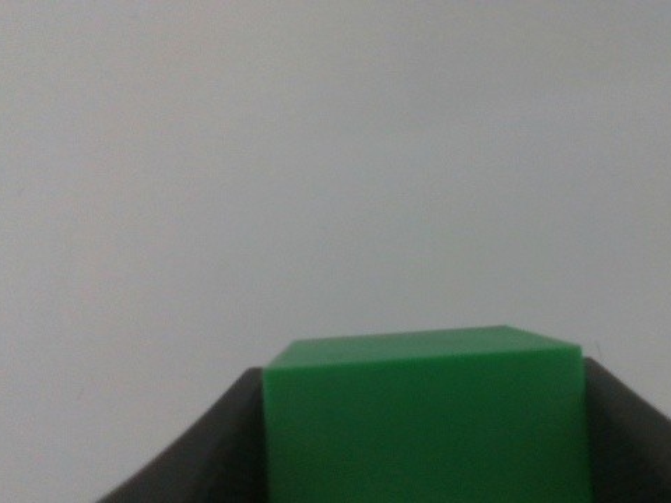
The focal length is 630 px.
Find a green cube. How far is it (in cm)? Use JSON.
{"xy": [425, 417], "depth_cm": 9.7}
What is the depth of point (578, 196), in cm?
29.3
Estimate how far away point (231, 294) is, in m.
0.27
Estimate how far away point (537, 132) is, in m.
0.29
